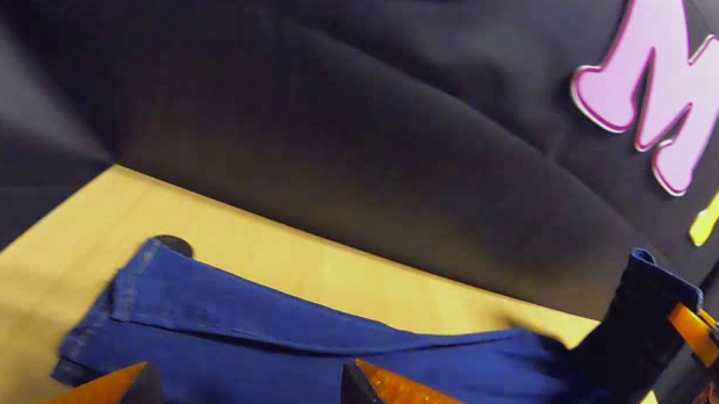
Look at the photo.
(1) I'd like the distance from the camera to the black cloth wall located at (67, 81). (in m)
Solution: ~0.278 m
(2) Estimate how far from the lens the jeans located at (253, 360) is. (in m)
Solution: ~0.264 m
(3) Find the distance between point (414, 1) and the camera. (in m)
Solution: ~0.258 m
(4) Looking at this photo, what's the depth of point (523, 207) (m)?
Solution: ~0.423 m
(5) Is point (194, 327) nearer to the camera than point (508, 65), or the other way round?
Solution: point (194, 327)
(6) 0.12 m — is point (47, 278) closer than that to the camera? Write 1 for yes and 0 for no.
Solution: 0
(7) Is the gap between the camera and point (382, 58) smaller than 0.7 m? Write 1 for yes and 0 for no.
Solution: 1
